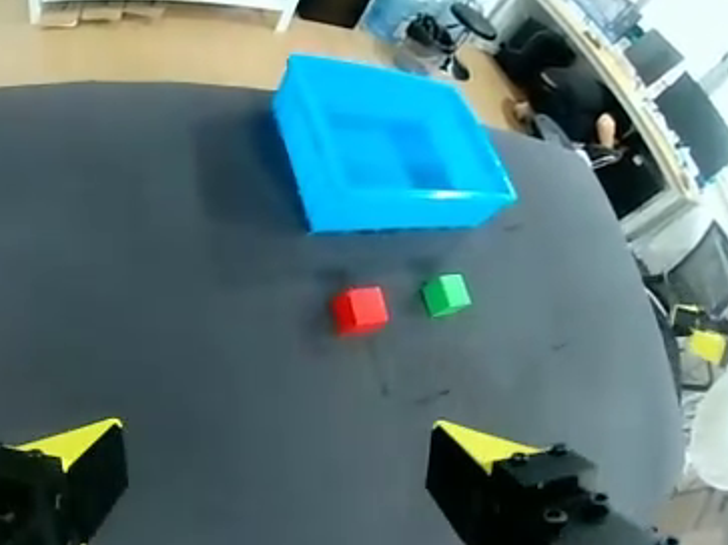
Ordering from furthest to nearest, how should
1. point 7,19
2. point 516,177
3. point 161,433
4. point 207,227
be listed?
point 7,19, point 516,177, point 207,227, point 161,433

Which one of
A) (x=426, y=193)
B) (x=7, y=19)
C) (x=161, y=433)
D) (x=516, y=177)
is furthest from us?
(x=7, y=19)

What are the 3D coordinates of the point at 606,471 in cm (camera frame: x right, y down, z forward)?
(33.8, 25.5, 45.0)

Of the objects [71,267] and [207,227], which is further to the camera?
[207,227]

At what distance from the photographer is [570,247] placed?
60.0cm

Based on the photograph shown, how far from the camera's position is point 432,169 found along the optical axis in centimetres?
49.2

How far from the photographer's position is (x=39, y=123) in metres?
0.275

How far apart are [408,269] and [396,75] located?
21.4cm

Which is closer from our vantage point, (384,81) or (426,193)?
(426,193)

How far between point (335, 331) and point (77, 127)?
293mm

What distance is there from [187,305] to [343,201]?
143 mm

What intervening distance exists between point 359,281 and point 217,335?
13.7 cm

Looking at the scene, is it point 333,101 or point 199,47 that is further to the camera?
point 199,47

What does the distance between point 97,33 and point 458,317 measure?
1.699 metres

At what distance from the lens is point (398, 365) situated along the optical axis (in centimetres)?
35.5

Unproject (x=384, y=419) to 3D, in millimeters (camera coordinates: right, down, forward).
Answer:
(19, 118, 327)

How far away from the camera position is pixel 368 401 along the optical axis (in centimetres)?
32.6

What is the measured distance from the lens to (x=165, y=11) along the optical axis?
1.439 metres

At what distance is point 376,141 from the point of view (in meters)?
0.462

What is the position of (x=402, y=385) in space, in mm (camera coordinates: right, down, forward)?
(34, 95, 349)

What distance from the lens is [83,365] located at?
227mm

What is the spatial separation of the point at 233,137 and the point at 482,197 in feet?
0.812

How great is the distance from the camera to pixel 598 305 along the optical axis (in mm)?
581
